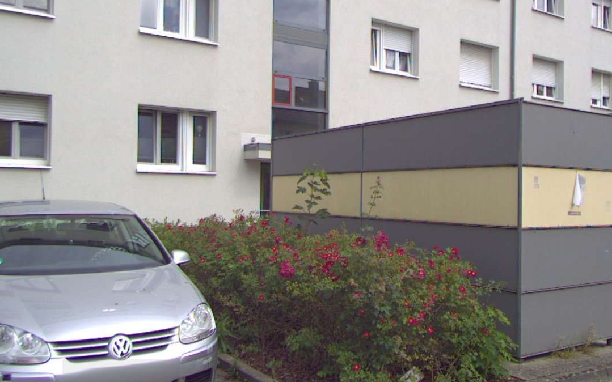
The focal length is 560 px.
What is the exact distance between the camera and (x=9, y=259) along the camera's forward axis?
526cm

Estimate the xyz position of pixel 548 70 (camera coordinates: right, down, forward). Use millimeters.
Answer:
(8399, -4028, 19448)

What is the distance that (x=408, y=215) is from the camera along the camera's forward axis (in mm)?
6096

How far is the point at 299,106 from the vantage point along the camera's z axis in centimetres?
1361

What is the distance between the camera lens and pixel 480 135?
5293 mm

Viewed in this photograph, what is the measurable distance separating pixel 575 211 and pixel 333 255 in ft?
8.98

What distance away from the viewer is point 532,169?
5.12m

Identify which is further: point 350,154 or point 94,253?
point 350,154

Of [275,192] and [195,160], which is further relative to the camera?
[195,160]

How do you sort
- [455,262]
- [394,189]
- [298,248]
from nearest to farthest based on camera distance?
[455,262], [298,248], [394,189]

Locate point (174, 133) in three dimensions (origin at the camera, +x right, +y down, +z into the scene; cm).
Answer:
(-287, -122, 1216)

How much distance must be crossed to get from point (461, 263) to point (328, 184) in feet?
9.14

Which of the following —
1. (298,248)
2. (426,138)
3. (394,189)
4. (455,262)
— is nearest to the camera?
(455,262)

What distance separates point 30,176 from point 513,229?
28.9 feet

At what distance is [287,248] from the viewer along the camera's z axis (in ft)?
18.1

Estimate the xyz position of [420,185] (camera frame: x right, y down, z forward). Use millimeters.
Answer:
(1216, -64, 5963)

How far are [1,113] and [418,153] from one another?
8177 mm

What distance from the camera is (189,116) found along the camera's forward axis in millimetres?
12450

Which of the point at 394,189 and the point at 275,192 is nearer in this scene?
the point at 394,189

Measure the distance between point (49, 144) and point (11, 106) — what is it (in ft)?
3.17

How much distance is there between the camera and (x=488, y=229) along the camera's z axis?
206 inches

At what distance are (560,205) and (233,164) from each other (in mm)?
8360

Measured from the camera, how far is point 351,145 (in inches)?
274
